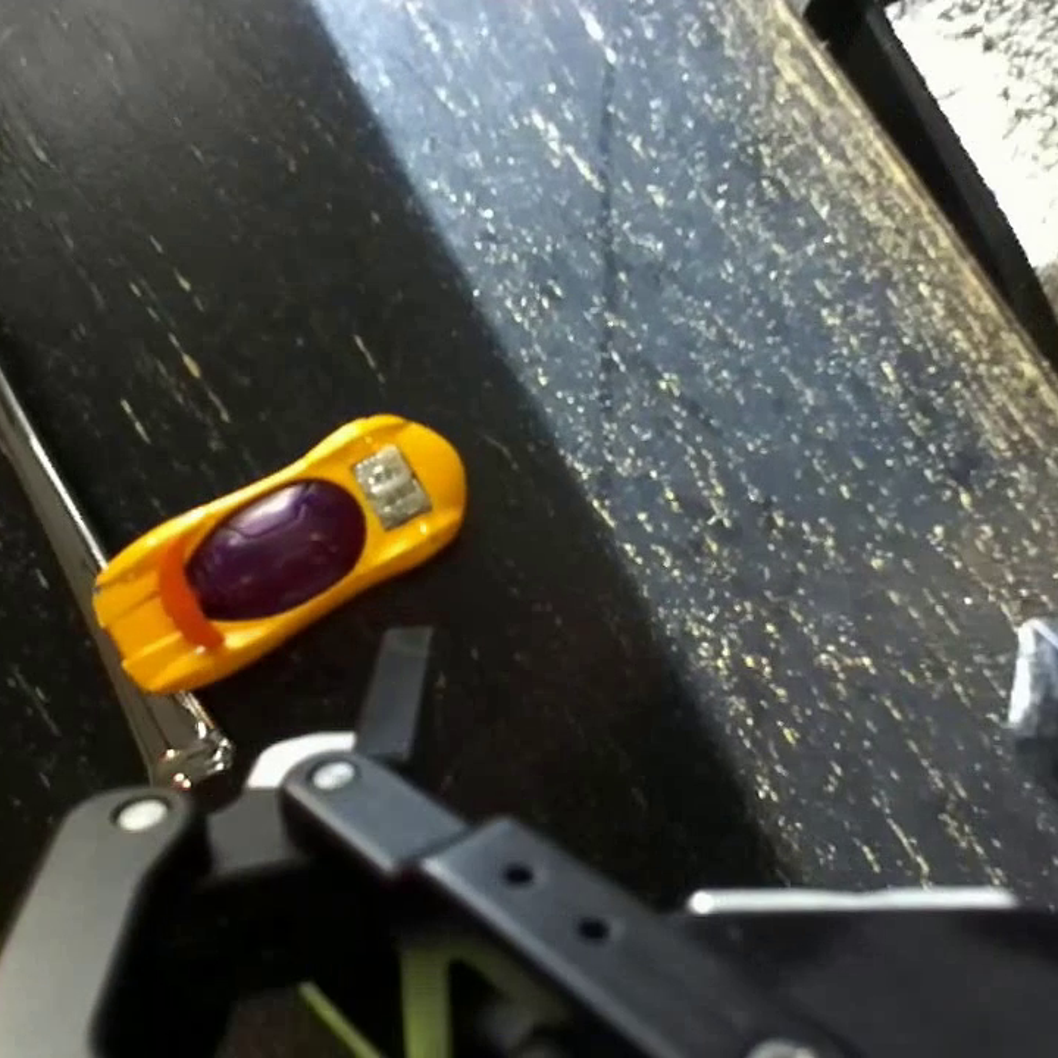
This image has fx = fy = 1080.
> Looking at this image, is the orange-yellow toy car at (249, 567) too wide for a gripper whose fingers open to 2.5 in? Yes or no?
no
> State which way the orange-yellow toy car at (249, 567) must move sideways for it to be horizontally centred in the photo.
right
